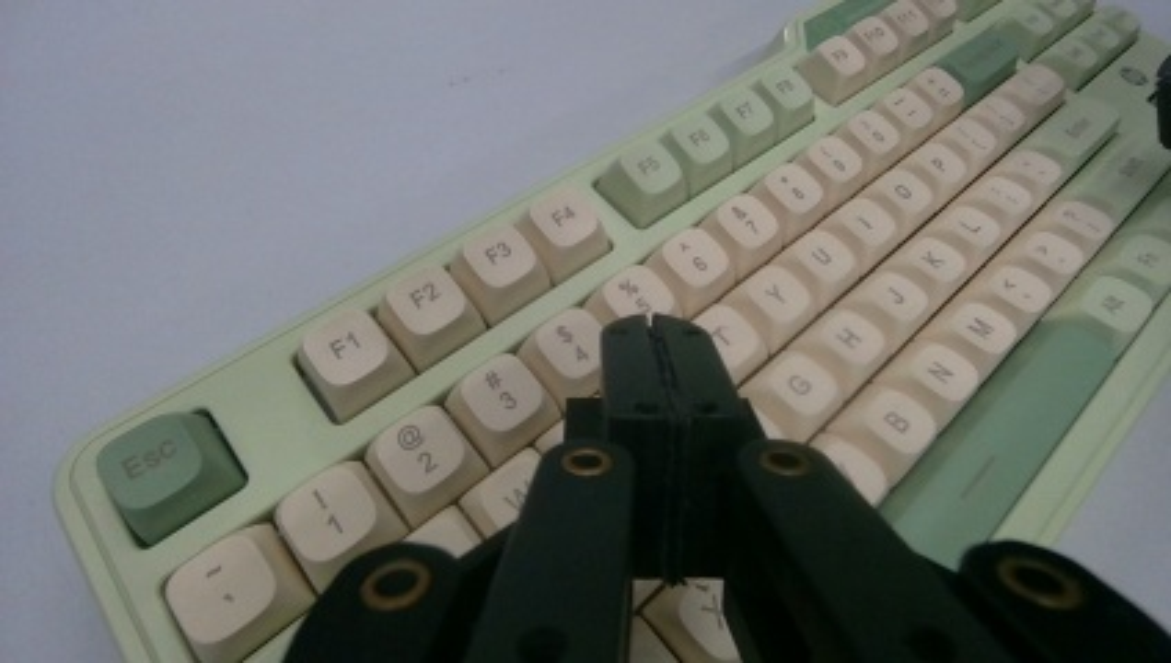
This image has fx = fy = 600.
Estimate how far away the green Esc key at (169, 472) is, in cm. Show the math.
Physical span: about 1.9 cm
Edges: (141, 425), (195, 515)
Span in pixels = sqrt((195 - 141)^2 + (515 - 425)^2) = 105 px
Depth = focal length * physical span / span in pixels = 600 * 1.9 / 105 = 10.9 cm
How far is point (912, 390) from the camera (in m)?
0.13
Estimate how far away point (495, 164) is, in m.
0.21
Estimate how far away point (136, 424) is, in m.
0.12
